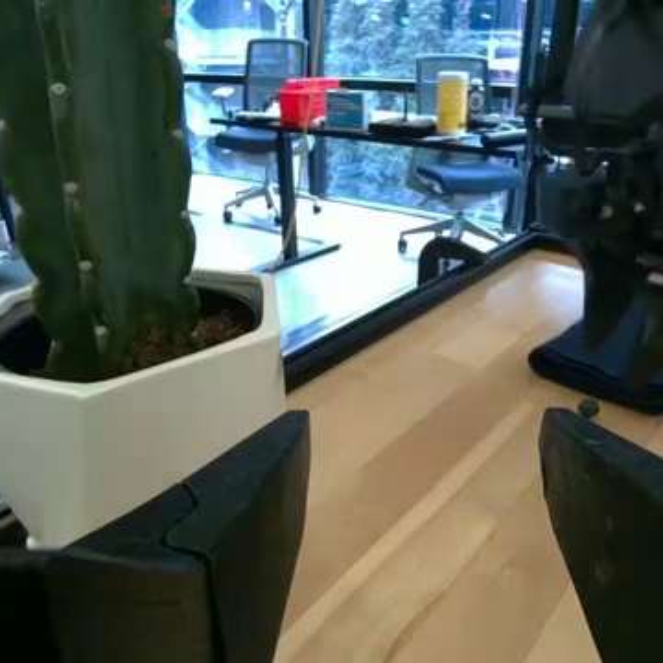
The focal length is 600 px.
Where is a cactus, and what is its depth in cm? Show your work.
Location: (83, 74)
Opposite edges: (15, 193), (191, 164)
Span in pixels = √((191 − 15)² + (193 − 164)²) = 178 px
True span ≈ 6.3 cm
Depth = focal length × true span / span in pixels = 600 × 6.3 / 178 = 21.2 cm
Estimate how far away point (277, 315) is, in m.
0.27
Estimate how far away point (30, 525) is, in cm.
25.7
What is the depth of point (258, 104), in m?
3.46
